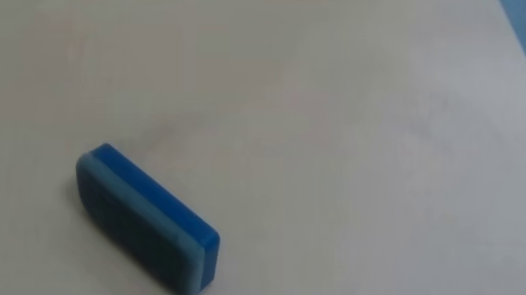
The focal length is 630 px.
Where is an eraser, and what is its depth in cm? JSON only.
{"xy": [157, 229], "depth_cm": 37.6}
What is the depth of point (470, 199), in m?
0.453
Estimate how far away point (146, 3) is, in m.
0.574
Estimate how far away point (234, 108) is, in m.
0.501
